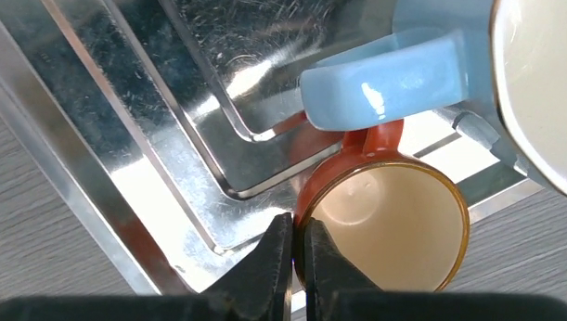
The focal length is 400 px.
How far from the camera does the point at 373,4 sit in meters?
0.179

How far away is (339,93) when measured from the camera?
9.3cm

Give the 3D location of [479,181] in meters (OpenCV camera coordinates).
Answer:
(0.099, 0.011, 0.197)

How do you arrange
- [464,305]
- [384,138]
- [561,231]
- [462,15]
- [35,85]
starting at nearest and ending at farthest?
[464,305] < [462,15] < [384,138] < [35,85] < [561,231]

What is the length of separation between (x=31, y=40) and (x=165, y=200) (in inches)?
3.57

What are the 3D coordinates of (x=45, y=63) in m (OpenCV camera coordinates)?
(-0.105, -0.043, 0.185)

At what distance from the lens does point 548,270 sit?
21.2cm

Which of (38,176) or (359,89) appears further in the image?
(38,176)

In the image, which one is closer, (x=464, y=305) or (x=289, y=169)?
(x=464, y=305)

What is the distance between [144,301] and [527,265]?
235mm

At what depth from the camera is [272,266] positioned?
0.310 feet

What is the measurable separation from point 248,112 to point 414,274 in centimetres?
10.3

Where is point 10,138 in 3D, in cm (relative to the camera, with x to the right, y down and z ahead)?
(-12.9, -1.0, 19.6)

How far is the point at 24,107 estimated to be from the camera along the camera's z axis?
18.5 centimetres

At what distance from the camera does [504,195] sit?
0.642 feet

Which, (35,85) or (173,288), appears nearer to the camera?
(35,85)

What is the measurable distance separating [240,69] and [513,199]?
0.150 m

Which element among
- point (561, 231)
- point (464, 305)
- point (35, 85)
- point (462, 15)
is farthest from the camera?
point (561, 231)

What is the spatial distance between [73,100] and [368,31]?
0.138 m

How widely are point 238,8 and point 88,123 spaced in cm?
8.7

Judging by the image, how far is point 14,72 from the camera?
182mm

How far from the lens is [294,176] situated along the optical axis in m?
0.198

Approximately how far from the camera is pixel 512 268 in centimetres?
21.2
